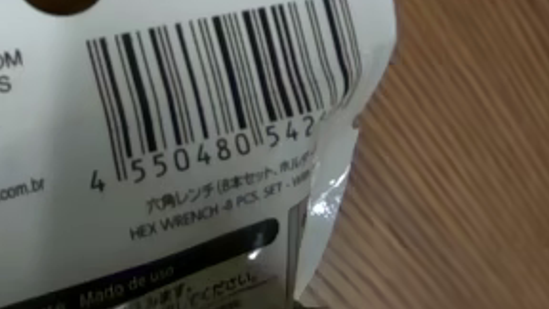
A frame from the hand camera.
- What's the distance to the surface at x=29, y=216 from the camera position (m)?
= 0.058
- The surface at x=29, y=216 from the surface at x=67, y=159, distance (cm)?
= 0.7
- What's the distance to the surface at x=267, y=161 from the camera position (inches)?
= 2.8
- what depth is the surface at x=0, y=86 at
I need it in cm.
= 5.6
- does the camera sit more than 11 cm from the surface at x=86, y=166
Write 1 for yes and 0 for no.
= 0
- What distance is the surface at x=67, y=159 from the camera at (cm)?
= 5.9
